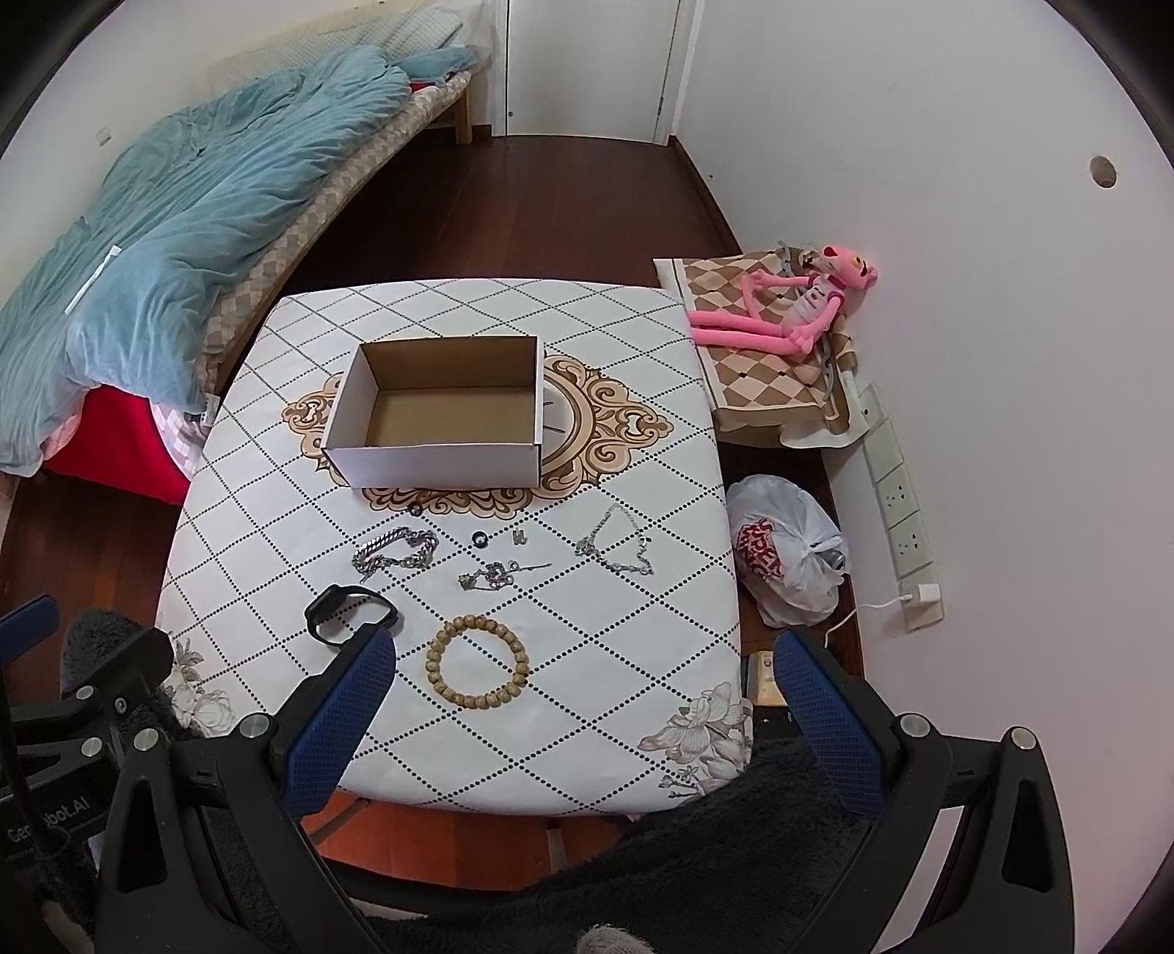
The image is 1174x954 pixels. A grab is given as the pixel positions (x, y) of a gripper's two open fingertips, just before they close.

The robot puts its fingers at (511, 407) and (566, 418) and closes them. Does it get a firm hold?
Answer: Yes

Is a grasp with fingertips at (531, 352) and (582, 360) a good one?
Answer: No

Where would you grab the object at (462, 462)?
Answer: [[320, 433], [380, 405]]

